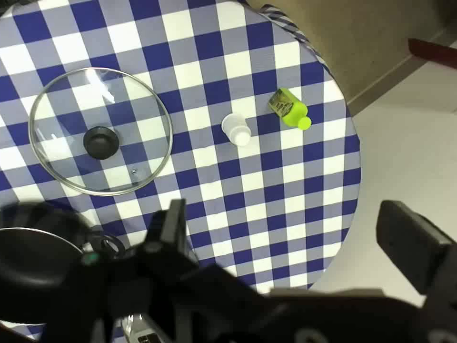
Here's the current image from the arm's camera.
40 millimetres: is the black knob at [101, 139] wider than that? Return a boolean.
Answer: true
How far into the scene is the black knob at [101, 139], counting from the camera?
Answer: I'd estimate 57.0 centimetres.
